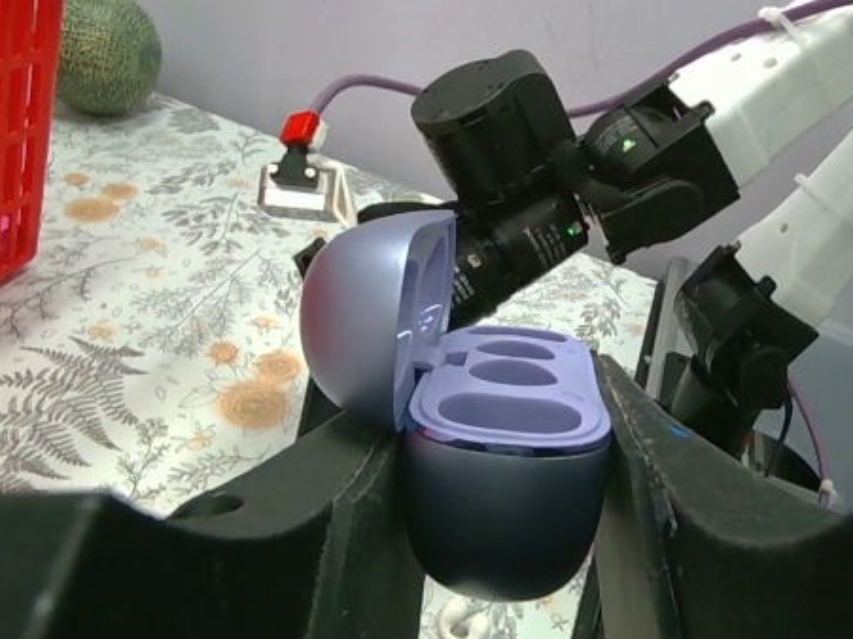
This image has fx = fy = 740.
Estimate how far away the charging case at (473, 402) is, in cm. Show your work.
Physical size ≈ 5.5 cm
Edge pixels: (369, 222), (572, 574)
Size in pixels = √((572 − 369)² + (574 − 222)²) = 406 px
Distance from the camera = focal length × physical size ÷ size in pixels = 740 × 5.5 ÷ 406 = 10.0 cm
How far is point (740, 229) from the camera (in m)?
0.788
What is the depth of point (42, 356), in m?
0.467
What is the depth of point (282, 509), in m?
0.073
